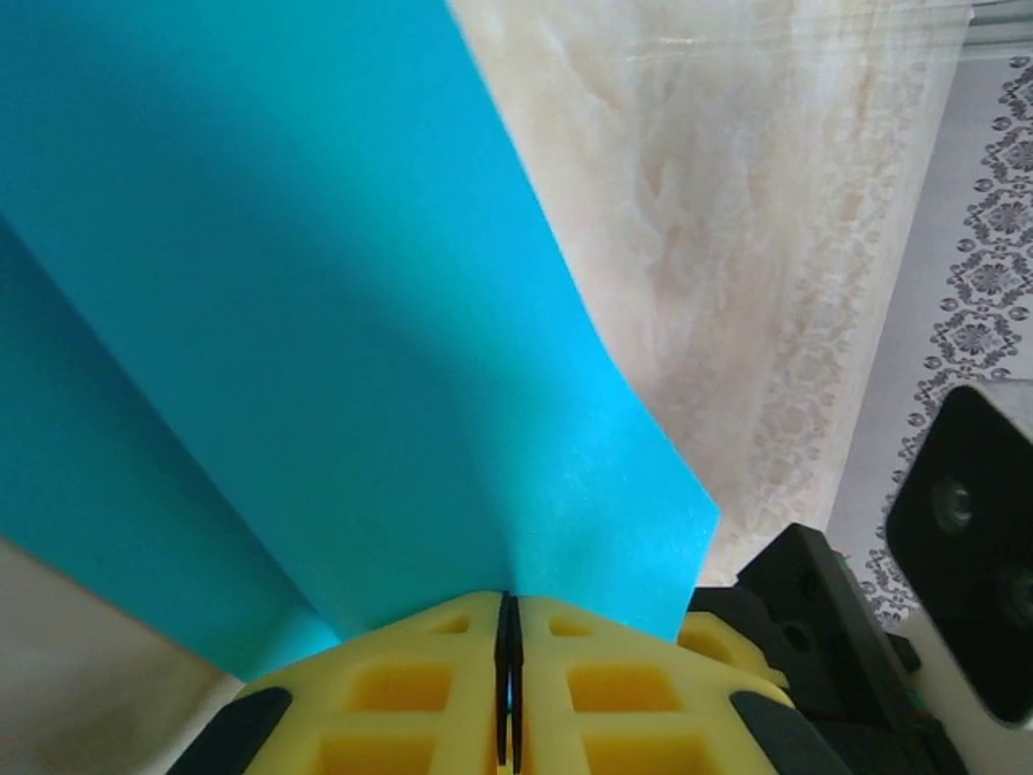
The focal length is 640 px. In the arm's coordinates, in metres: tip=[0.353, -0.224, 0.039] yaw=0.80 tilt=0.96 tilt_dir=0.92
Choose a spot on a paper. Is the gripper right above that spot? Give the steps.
Paper: at (322, 309)
Where the gripper would land: (393, 566)
Error right in the image ≈ -0.020 m
Error up in the image ≈ 0.050 m
Image right, in the arm's axes = (cos(yaw), sin(yaw)) = (cos(0.80), sin(0.80)) = (0.697, 0.717)
Image up, in the arm's axes = (-sin(yaw), cos(yaw)) = (-0.717, 0.697)
Move = error right × image right + error up × image up = -0.020 × (0.697, 0.717) + 0.050 × (-0.717, 0.697) = (-0.050, 0.021) m
Goal = tip + move = (0.353, -0.224) + (-0.050, 0.021) = (0.303, -0.203) m
Distance to move = √((-0.050)² + 0.021²) = 0.054 m
Lined up (within 0.02 m)? 0.054 ≥ 0.02, so no
